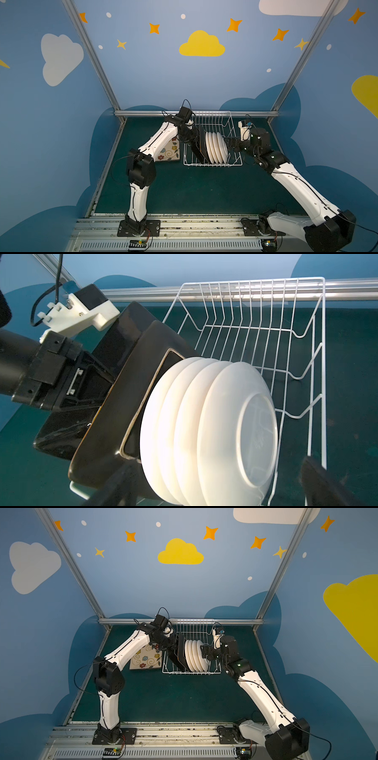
- how much left or right till im lined up with the black-backed square plate at column 56, row 436
(Unit: cm) Tell me briefly.
- For the black-backed square plate at column 56, row 436: 18.0 centimeters left.
- how much further does the gripper need to advance to be level with the black-backed square plate at column 56, row 436
(Unit: cm) Tell me briefly.
- 8.2 centimeters more.
